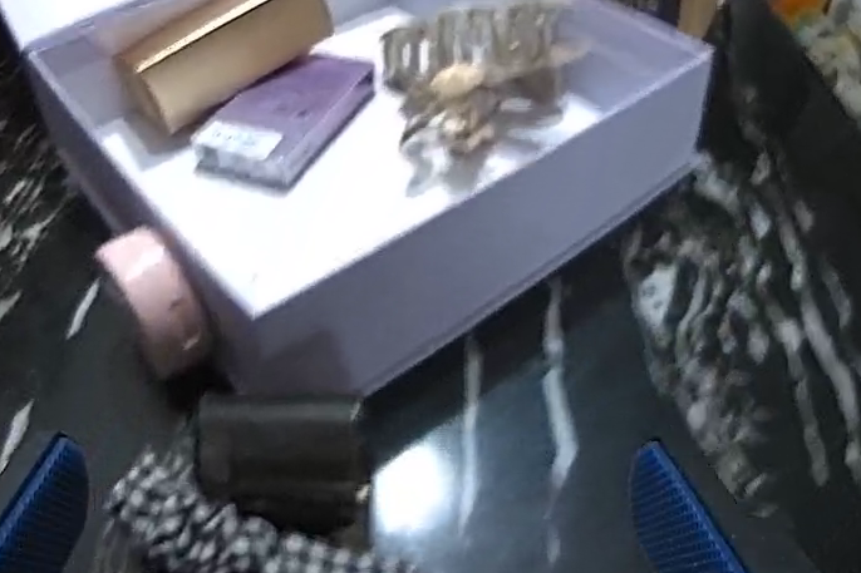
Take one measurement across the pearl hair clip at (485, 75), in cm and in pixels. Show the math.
Actual size: about 7.8 cm
Endpoints: (402, 98), (581, 49)
Apparent size = sqrt((581 - 402)^2 + (98 - 49)^2) = 186 px
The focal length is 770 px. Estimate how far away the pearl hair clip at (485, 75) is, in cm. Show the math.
Distance from the camera = focal length * actual size / apparent size = 770 * 7.8 / 186 = 32.3 cm
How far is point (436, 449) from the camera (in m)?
0.232
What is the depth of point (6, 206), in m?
0.345
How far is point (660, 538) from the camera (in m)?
0.105
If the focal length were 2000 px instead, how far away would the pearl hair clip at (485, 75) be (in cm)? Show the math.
Distance from the camera = focal length * actual size / apparent size = 2000 * 7.8 / 186 = 83.9 cm
